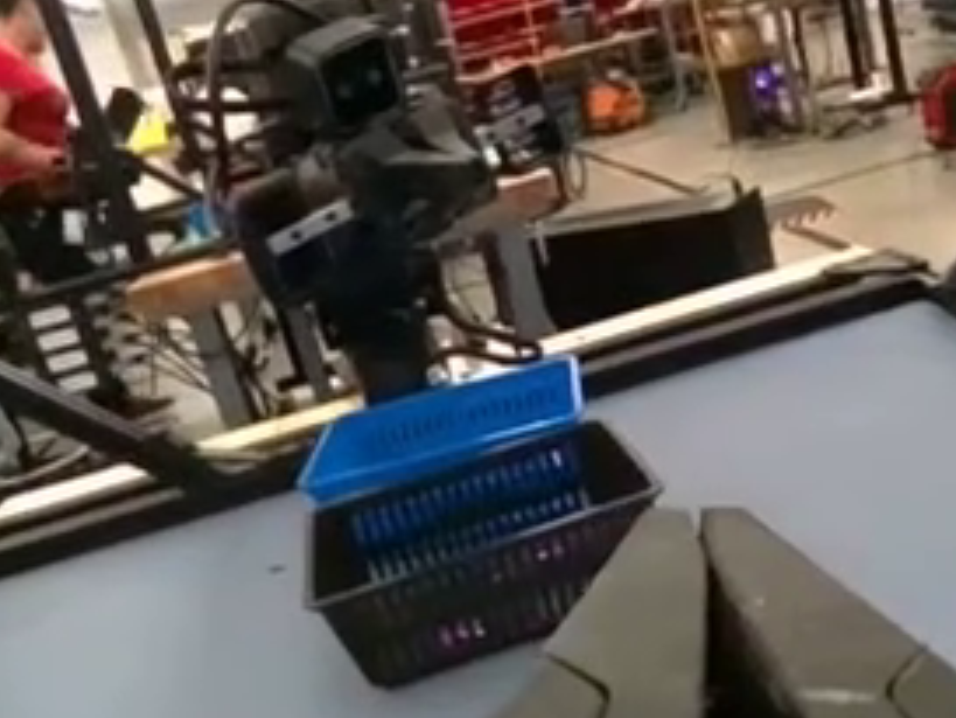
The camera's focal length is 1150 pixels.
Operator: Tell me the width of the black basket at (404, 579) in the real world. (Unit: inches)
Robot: 5.6
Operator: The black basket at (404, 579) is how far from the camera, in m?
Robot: 0.460
